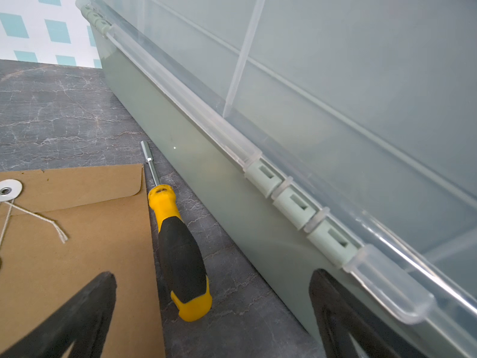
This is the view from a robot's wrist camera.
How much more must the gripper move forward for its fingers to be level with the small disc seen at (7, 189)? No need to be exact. 4 inches
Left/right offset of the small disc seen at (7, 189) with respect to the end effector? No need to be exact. 8 inches to the left
